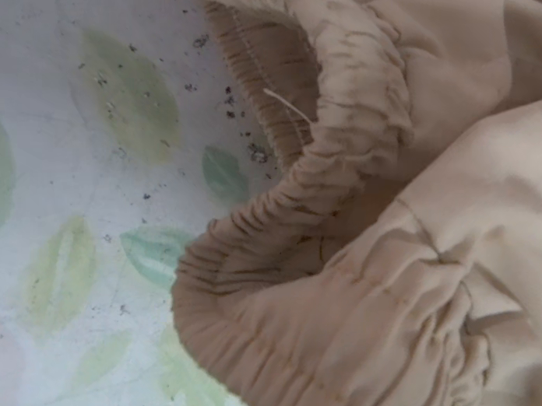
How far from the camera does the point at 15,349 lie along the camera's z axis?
0.634 ft

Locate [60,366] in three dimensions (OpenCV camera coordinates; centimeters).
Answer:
(-6.5, 5.1, 19.6)

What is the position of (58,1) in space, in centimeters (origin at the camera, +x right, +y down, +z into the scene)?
(-6.3, -5.9, 18.5)

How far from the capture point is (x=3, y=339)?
0.631 ft

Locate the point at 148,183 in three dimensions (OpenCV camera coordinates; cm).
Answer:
(-3.9, -0.6, 19.6)

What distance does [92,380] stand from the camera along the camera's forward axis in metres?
0.20

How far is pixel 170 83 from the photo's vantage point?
194mm

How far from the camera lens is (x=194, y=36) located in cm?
19.4

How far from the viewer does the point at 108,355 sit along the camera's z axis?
0.20 meters

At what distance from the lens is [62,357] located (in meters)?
0.20

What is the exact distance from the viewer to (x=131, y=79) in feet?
0.63

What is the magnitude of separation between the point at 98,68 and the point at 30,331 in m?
0.08

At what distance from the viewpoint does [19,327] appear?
0.19m
